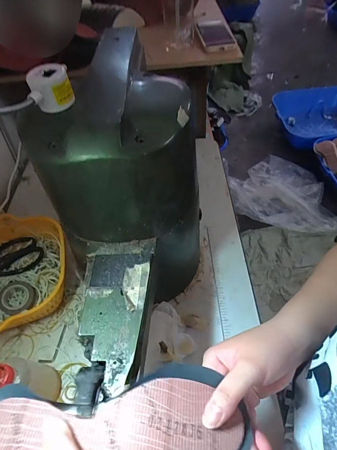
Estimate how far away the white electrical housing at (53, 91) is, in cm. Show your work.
Edge pixels: (44, 64), (58, 113)
Real size: about 5.2 cm
Apparent size = sqrt((58 - 44)^2 + (113 - 64)^2) = 51 px
Focal length: about 290 px
Distance from the camera = focal length * real size / apparent size = 290 * 5.2 / 51 = 29.6 cm
